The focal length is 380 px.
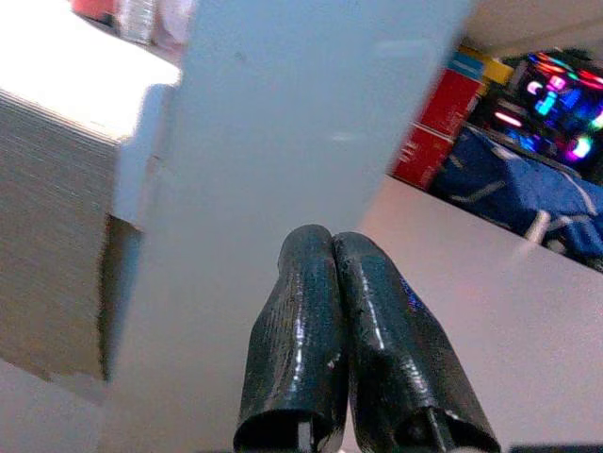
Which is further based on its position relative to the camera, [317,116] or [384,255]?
[317,116]

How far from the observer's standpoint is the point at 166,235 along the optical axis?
0.186m

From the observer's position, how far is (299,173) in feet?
0.522

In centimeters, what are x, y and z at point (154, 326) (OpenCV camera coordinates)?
(-8.1, 5.7, 20.9)

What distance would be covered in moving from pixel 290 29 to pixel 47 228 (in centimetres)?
15.9

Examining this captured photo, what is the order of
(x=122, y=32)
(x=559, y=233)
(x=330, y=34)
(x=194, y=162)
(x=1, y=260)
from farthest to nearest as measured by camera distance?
(x=559, y=233) > (x=122, y=32) > (x=1, y=260) > (x=194, y=162) > (x=330, y=34)

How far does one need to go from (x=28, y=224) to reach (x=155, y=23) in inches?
14.98

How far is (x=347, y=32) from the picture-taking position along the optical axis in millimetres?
137

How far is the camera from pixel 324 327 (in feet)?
0.201

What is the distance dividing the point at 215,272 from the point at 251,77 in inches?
3.61

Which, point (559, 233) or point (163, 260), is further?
point (559, 233)

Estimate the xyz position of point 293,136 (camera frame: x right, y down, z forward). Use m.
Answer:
(-0.003, -0.035, 0.154)

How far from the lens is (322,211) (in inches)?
6.40

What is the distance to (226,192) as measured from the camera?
0.558 ft

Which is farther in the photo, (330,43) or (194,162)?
(194,162)

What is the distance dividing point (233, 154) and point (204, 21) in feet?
0.170

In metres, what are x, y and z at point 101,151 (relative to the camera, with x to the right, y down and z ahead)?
(-0.092, -0.033, 0.175)

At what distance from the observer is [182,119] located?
16.3cm

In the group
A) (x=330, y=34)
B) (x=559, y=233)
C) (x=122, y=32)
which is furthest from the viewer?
(x=559, y=233)

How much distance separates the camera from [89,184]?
0.182 metres

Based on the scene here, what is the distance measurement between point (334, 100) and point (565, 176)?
747mm

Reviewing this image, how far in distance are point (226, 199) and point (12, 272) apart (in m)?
0.143

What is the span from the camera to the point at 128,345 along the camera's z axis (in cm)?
21.9
